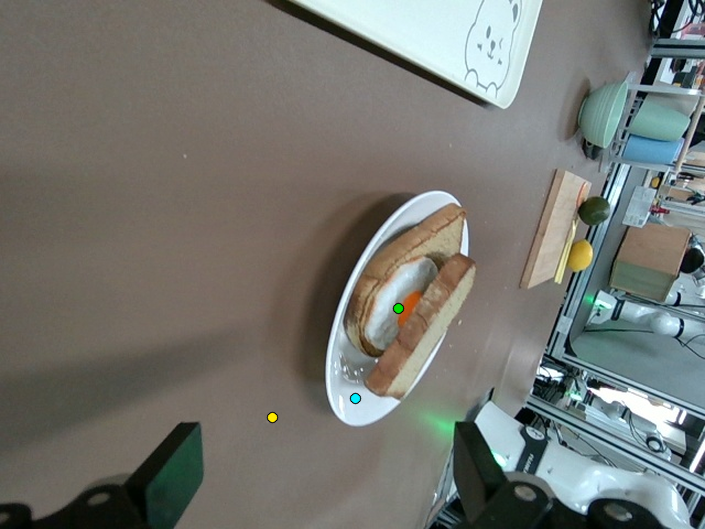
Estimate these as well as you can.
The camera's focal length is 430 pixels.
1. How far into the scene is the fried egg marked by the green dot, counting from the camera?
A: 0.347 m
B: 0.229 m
A
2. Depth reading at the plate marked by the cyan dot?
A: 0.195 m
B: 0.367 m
B
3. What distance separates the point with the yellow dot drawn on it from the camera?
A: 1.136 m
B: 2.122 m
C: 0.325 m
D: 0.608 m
C
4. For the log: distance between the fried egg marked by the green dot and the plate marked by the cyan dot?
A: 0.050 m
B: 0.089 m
B
